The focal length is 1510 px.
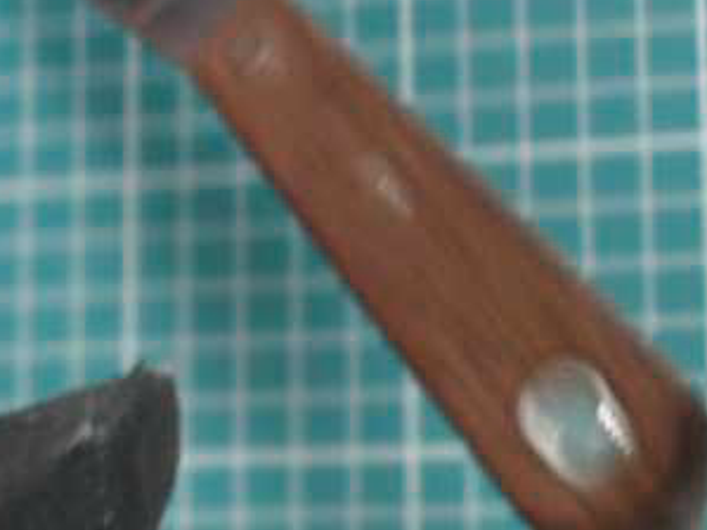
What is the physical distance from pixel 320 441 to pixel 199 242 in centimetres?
4.2

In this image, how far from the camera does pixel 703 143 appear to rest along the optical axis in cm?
25.0

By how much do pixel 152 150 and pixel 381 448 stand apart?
69mm

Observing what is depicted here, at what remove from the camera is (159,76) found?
10.94 inches

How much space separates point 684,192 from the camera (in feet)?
0.819

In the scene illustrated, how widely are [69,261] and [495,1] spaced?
0.293 feet

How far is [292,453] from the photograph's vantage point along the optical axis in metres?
0.260

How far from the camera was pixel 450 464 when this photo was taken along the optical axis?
0.253 m

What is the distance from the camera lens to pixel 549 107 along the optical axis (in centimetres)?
25.8

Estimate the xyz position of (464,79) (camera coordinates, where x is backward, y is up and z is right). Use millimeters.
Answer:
(-263, 32, 19)

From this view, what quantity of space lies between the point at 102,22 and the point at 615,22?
0.094m

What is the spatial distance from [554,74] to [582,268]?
34 millimetres

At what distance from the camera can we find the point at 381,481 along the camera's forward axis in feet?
0.836

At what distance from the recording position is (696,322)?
0.806ft

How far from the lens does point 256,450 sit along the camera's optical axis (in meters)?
0.262

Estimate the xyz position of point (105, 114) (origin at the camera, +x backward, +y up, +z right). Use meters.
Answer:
(-0.280, 0.027, -0.045)

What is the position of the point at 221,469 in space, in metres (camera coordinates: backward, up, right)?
(-0.262, -0.036, -0.023)
